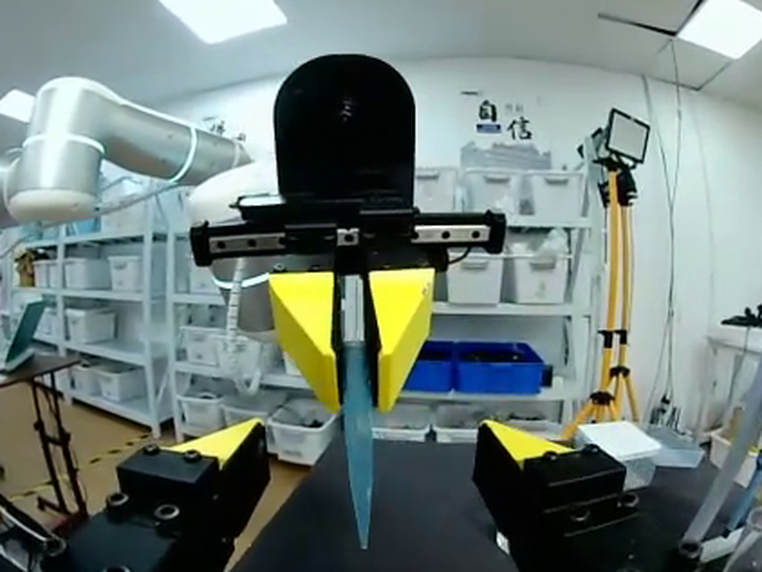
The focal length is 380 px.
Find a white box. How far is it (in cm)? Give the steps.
Location: (472, 278)
Opposite edges: (446, 278), (501, 278)
Apparent size = 501 - 446 = 55 px
Physical size: about 24.8 cm
Distance = focal length * physical size / apparent size = 380 * 24.8 / 55 = 171.3 cm
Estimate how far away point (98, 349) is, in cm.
224.4
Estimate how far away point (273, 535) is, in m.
0.37
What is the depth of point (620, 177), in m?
1.57
